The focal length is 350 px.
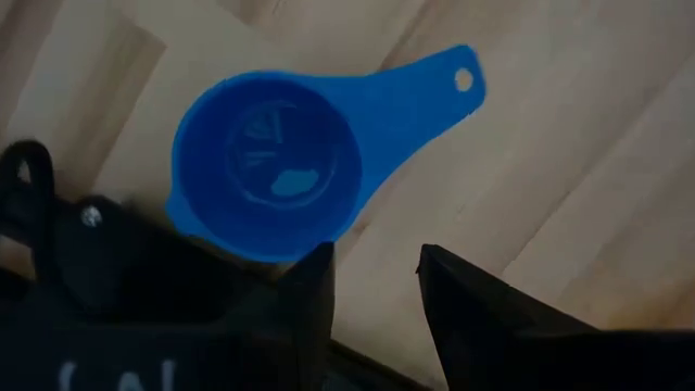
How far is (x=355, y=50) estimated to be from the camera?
0.180 meters

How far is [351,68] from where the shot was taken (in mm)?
183

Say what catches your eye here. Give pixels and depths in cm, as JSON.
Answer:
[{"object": "blue measuring cup", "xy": [273, 163], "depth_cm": 19.1}]

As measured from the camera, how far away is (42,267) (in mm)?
175

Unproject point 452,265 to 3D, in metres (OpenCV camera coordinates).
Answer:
(0.025, 0.017, 0.087)

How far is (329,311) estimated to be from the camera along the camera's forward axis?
0.310ft

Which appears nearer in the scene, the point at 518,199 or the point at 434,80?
the point at 434,80

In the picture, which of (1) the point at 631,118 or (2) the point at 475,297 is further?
(1) the point at 631,118

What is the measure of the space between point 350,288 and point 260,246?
7.7cm

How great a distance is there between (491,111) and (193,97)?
0.160 meters

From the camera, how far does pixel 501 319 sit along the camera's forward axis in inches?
2.41

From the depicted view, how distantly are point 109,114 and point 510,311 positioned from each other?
199 millimetres

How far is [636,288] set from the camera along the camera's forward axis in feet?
0.801

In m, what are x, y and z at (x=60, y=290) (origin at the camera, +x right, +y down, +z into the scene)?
(-0.148, 0.047, 0.178)

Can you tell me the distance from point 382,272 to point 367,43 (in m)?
0.132

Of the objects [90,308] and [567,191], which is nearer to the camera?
[90,308]

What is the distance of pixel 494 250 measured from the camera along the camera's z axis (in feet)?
0.733

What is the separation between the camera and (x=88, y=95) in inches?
6.83
